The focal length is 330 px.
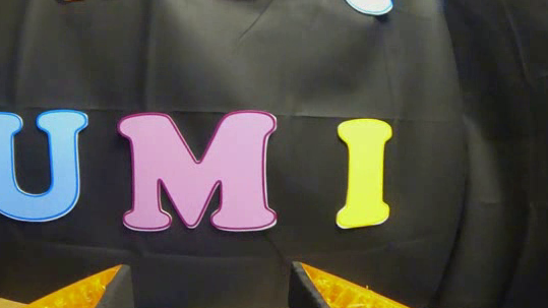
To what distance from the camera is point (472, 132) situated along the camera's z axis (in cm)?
97.0

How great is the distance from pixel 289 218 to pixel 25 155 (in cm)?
70.5

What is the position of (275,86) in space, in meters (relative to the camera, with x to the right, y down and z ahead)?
(0.006, -0.190, 0.807)

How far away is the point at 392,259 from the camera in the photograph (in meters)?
0.897

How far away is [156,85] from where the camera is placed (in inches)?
28.99

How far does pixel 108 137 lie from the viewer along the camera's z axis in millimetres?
714

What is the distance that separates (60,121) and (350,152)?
29.54 inches

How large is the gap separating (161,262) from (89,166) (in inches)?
12.92

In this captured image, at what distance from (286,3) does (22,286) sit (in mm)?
1219

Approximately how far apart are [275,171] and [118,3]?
65.3 cm

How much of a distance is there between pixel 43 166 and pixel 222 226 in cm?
49.0

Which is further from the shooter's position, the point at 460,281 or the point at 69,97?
the point at 460,281

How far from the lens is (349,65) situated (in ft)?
2.867

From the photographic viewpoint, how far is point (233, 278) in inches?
31.21

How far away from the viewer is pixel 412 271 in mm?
917

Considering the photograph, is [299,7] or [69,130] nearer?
[69,130]

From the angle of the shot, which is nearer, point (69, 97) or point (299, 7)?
point (69, 97)

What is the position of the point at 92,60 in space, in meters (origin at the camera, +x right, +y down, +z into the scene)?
(-0.459, -0.270, 0.707)

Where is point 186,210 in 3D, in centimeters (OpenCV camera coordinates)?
(-20.0, 15.5, 73.7)

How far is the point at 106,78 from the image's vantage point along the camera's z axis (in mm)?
717

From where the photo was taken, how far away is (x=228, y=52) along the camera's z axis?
0.783m
